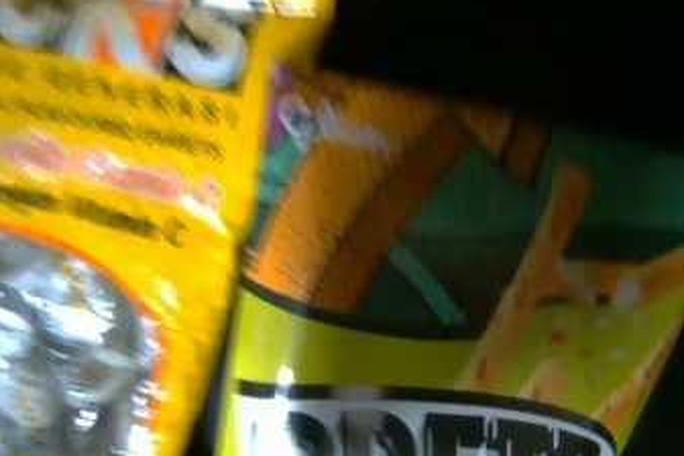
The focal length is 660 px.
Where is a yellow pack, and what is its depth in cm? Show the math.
Pixel: (483, 245)
Opposite edges: (234, 318), (632, 423)
Size in the image = sqrt((632 - 234)^2 + (423 - 318)^2) = 412 px
Real size: about 7.2 cm
Distance from the camera = focal length * real size / size in the image = 660 * 7.2 / 412 = 11.5 cm
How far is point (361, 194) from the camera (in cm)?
10.9
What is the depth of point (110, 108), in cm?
11.9
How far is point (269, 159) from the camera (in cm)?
11.4
